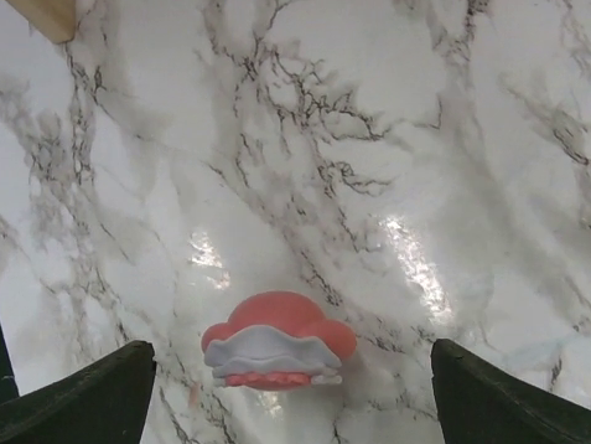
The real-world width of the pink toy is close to 0.036 meters.
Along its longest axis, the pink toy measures 0.059 meters.
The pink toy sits 0.168 meters from the camera.
